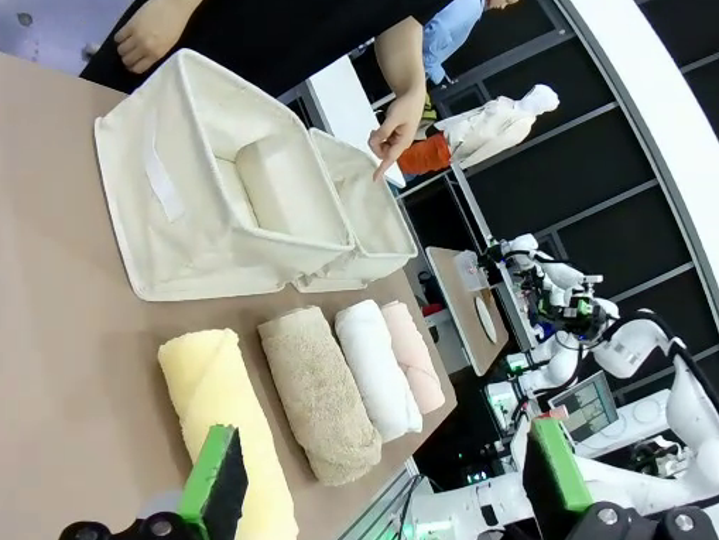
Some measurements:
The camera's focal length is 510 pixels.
Give the depth of point <428, 515> relative to the camera.
A: 101.8 centimeters
B: 203.8 centimeters
Answer: A
Point <466, 388> — depth?
A: 209.5 centimeters
B: 336.0 centimeters
Answer: A
Give the depth of point <314, 488> relative to the camera.
A: 57.1 centimeters
B: 40.5 centimeters
C: 28.7 centimeters
Answer: A
Of point <627, 78> and point <47, 120>, which has the smaller depth?
A: point <47, 120>
B: point <627, 78>
Answer: A
From the camera, how far is point <202, 287>?
A: 19.6 centimeters
B: 53.4 centimeters
C: 32.4 centimeters
Answer: B
How far away does point <690, 67> sit from the point where this was shot?
A: 231.6 centimeters
B: 454.6 centimeters
C: 637.0 centimeters
D: 324.5 centimeters
Answer: D
